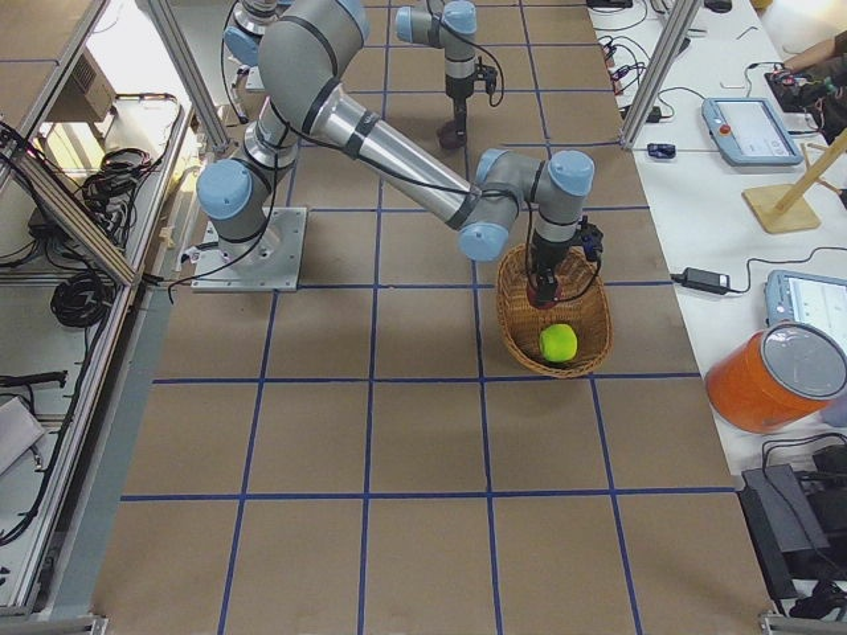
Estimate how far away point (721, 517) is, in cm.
91.9
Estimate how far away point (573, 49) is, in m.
1.652
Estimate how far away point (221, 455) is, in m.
0.988
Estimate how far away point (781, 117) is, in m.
1.577
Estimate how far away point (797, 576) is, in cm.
90.1
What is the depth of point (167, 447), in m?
0.997
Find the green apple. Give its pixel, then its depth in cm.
(559, 341), 100.5 cm
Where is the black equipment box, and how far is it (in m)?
(797, 521), 0.901 m
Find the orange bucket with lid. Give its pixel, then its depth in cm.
(780, 375), 92.2 cm
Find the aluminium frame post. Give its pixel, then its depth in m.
(678, 28), 1.101 m
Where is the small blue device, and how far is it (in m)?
(654, 150), 1.494 m
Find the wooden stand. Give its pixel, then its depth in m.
(780, 208), 1.369 m
